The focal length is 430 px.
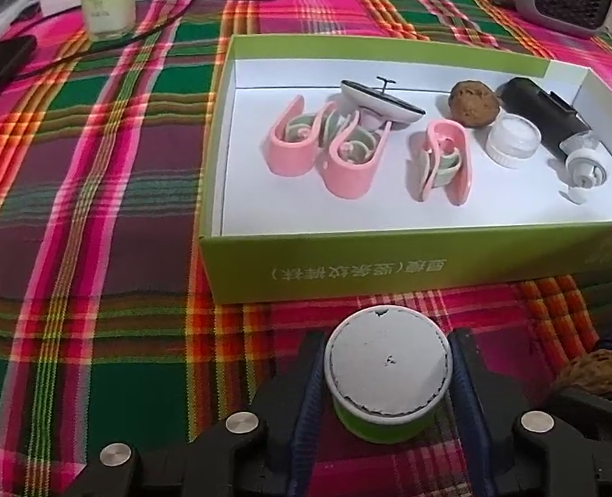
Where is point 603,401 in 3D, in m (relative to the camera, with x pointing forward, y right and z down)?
(0.097, 0.084, 0.047)

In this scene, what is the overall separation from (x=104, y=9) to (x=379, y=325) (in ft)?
1.03

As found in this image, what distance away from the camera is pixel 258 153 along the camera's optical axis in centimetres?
20.2

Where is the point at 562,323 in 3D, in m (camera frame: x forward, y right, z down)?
(0.148, 0.101, 0.031)

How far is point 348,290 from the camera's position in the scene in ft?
0.49

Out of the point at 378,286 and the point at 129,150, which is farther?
the point at 129,150

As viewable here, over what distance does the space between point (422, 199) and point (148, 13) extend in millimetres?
307

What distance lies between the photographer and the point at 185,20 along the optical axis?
0.31 m

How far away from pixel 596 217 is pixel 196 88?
23.8 cm

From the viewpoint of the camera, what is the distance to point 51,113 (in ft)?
0.75

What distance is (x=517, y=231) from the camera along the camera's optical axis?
130 millimetres

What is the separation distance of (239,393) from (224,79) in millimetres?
135

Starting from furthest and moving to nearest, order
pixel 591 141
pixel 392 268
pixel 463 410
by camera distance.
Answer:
pixel 591 141 > pixel 392 268 > pixel 463 410

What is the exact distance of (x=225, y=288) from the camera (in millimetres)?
141

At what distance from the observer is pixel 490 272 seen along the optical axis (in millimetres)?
150

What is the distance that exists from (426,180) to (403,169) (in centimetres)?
2.2

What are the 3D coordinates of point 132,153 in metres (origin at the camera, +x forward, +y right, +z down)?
(0.204, -0.090, -0.047)

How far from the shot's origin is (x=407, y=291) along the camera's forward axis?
6.03 inches

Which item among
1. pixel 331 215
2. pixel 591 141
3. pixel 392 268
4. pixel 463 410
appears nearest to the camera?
pixel 463 410

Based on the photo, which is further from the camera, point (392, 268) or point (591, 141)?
point (591, 141)

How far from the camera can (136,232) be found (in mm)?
172

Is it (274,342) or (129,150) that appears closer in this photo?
(274,342)

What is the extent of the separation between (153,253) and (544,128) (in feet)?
0.71
